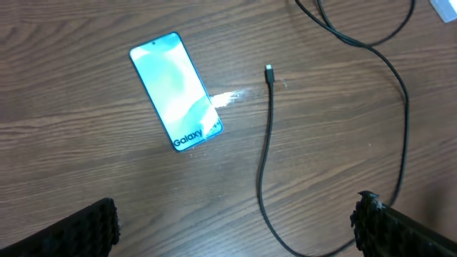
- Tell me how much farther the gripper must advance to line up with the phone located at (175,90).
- The remaining forward travel before the fingers are even with the phone located at (175,90) is 243 mm.
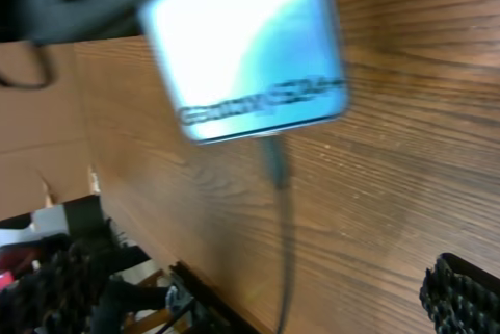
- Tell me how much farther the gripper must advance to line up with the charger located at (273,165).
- The remaining forward travel before the fingers are even with the charger located at (273,165) is 236 mm.
